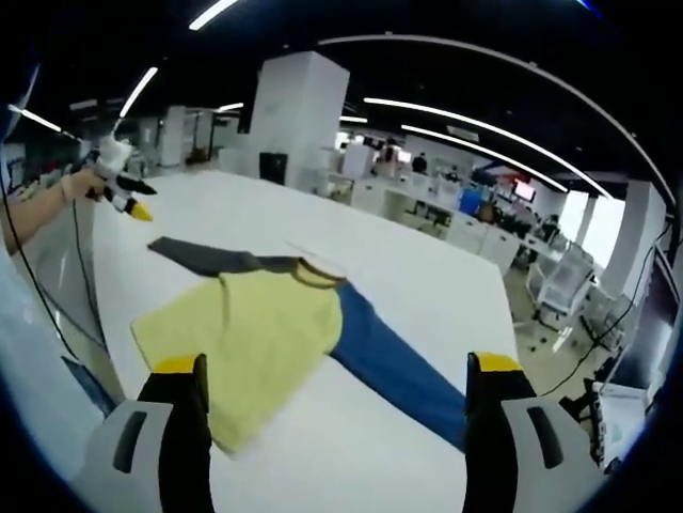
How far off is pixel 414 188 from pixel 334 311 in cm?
221.7

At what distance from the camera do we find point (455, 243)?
2.119m

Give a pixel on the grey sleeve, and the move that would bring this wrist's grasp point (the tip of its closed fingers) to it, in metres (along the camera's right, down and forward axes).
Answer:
[203, 259], offset (-0.357, -0.051, 0.388)

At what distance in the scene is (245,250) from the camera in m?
0.604

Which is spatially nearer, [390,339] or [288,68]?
[390,339]

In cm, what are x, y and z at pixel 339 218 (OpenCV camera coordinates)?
(1.4, -17.6, 100.9)

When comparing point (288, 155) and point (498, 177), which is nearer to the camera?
point (288, 155)

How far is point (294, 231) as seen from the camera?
0.786 meters

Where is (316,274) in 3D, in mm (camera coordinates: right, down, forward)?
(-50, 40, 553)

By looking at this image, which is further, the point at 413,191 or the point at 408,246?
the point at 413,191

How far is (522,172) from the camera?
15.117ft

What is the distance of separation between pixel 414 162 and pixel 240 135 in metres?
5.014

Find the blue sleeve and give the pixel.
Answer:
[400,368]

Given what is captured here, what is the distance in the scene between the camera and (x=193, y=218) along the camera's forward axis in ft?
2.433

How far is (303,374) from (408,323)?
0.844ft

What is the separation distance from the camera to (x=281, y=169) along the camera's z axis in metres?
2.813

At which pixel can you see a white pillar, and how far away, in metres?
(294, 118), 2.627 metres

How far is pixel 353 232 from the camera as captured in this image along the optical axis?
886 mm

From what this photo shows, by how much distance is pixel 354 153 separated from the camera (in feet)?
8.139

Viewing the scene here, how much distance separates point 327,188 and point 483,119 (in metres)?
3.790
